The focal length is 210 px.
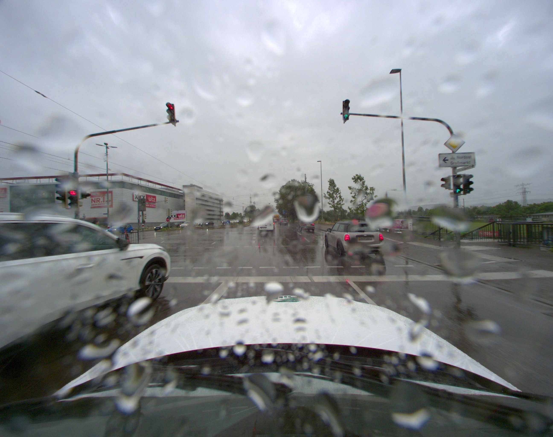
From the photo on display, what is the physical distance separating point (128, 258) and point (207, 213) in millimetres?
31925

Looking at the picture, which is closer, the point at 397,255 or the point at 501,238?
the point at 397,255

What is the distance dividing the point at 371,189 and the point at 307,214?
3327cm

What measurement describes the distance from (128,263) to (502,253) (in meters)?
11.5

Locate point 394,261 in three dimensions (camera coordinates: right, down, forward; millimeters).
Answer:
(3883, 1472, 7045)

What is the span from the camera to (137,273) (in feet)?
11.5

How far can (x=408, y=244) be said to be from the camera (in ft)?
35.6

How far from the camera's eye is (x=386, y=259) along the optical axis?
293 inches

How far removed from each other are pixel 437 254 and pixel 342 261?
392 cm

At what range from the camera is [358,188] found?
2694cm

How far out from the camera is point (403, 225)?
1528 cm

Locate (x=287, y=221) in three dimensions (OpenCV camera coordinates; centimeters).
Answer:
(152, 93, 4303)

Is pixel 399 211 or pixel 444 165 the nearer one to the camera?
pixel 399 211

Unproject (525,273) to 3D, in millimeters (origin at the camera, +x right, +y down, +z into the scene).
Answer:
(6134, 1387, 5184)

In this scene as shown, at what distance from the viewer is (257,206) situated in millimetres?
19791

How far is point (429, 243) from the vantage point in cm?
1070

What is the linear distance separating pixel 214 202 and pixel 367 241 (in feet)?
101

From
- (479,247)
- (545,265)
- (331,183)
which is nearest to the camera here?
(545,265)

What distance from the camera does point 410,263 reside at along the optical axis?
6731 millimetres

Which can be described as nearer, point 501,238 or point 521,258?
point 521,258

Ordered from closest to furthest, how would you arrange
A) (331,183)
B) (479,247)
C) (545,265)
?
(545,265), (479,247), (331,183)

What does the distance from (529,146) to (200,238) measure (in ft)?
62.0

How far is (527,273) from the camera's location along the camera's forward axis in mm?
5185
